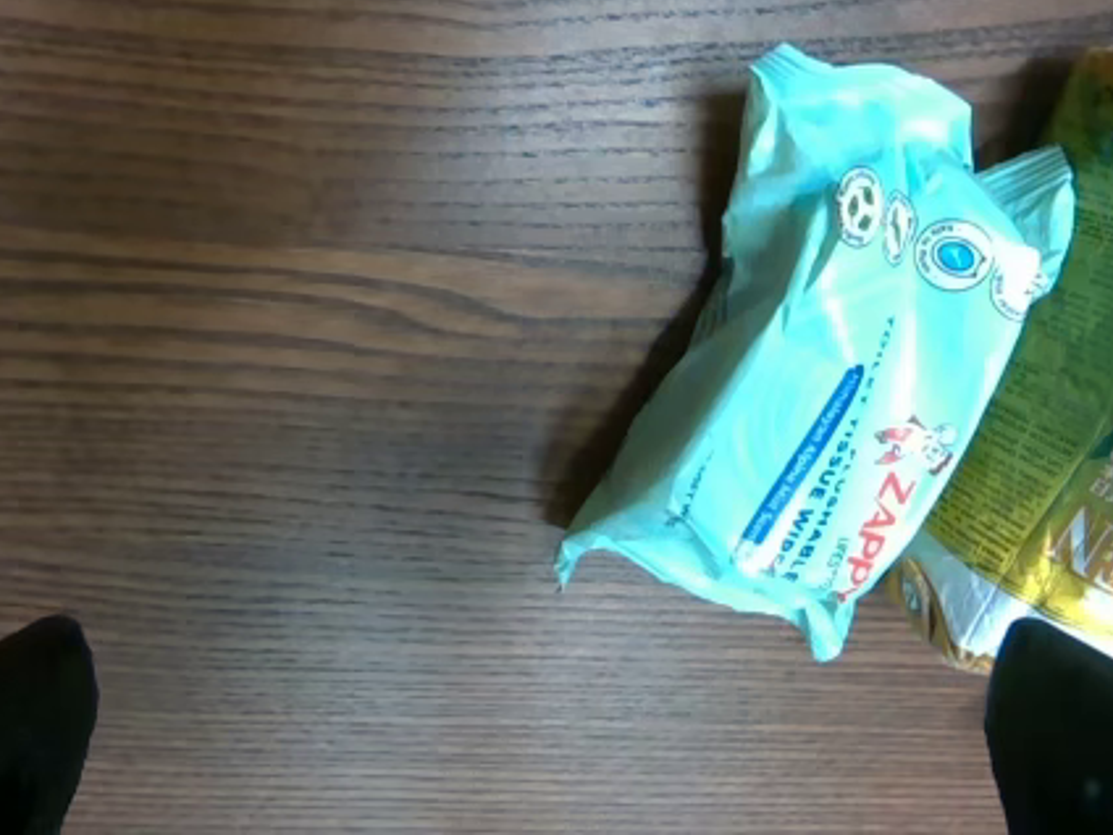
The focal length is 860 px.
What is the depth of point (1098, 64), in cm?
16.9
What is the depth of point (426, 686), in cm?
21.8
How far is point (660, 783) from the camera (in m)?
0.234
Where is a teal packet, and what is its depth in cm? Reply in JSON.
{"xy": [893, 253], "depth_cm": 15.9}
